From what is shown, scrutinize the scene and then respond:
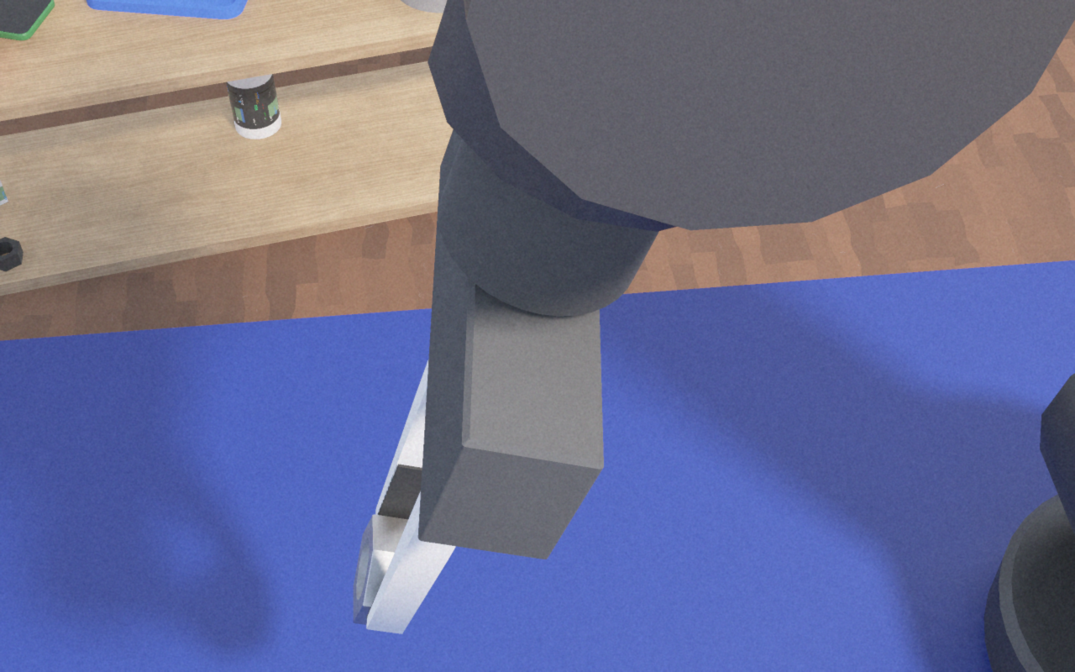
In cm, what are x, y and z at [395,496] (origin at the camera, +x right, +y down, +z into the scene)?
(-4.7, 5.3, 49.2)

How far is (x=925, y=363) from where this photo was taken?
0.704 m

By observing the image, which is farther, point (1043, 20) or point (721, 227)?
point (721, 227)

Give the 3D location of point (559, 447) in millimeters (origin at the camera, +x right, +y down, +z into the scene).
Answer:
(5, 25, 329)

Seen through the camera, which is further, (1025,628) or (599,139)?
(1025,628)

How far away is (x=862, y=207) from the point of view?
1.667 metres

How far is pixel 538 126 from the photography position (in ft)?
0.821

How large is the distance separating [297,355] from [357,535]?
0.359 feet

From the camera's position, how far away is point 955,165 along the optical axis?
171.1 cm

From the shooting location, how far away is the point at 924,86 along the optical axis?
252mm

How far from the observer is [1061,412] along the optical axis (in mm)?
549

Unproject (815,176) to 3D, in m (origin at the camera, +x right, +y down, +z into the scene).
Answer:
(0.050, -0.029, 0.266)

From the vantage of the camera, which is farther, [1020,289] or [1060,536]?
[1020,289]

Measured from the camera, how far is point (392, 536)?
489 mm

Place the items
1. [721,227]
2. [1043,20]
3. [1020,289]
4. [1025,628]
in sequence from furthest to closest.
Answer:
1. [1020,289]
2. [1025,628]
3. [721,227]
4. [1043,20]

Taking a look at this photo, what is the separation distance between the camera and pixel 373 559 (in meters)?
0.480

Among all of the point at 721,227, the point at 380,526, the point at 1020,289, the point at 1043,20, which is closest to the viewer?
the point at 1043,20

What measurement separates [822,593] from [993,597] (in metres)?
0.069

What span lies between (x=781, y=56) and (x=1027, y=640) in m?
0.389

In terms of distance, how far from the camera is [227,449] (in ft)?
2.209

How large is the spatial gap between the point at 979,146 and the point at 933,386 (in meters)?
1.118

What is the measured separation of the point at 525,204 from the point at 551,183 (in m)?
0.026

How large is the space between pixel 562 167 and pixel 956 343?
49.6 centimetres
